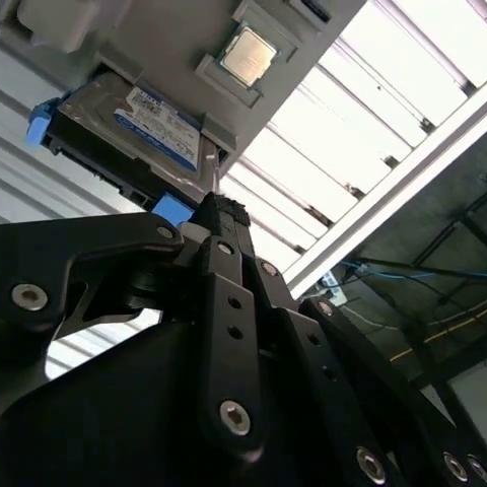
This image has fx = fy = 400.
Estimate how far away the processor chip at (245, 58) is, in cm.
28.4
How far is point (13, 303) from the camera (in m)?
0.070
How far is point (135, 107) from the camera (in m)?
0.266
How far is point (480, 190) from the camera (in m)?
1.236
